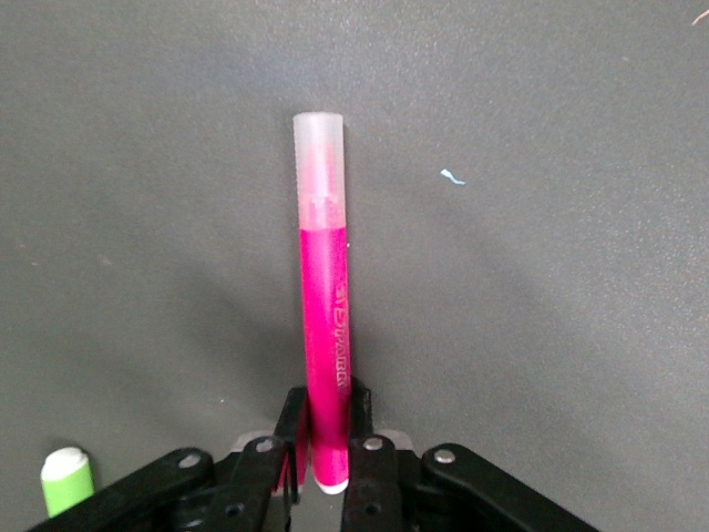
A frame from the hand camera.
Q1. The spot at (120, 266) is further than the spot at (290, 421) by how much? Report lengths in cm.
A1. Roughly 2.1 cm farther from the camera.

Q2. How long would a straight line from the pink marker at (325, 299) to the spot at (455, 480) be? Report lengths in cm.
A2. The distance is about 6.4 cm.

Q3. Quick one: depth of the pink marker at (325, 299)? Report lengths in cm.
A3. Maybe 13.8 cm.

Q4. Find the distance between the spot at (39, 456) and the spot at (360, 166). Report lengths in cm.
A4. Approximately 18.0 cm.

